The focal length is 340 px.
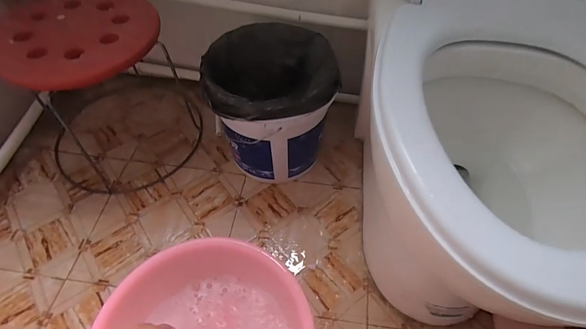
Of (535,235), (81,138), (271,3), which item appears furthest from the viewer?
(81,138)

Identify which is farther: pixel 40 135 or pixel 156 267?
pixel 40 135

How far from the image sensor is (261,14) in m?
0.794

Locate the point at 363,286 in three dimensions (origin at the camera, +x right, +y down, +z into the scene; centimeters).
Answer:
(13.9, 24.2, 65.9)

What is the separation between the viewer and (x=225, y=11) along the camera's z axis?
79.2 centimetres

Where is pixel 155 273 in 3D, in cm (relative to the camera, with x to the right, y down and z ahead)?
(-24.0, 18.9, 58.2)

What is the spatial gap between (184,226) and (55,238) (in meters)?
0.271

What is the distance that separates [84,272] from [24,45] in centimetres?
43.5

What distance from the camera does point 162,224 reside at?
739 millimetres

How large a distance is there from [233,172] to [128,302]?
358mm

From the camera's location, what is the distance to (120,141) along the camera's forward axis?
2.862 ft

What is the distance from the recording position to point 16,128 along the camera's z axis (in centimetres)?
79.1

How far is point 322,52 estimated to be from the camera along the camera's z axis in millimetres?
687

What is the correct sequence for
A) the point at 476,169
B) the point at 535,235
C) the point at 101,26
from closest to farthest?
the point at 535,235, the point at 476,169, the point at 101,26

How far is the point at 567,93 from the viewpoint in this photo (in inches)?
17.88

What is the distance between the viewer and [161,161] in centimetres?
83.8

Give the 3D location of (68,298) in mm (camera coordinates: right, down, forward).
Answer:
(-436, 261, 648)

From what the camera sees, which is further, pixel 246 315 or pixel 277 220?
pixel 277 220

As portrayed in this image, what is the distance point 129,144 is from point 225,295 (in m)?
0.477

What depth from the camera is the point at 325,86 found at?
60.5cm

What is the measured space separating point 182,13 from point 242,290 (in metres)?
0.627

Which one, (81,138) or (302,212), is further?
(81,138)

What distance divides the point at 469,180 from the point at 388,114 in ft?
0.983
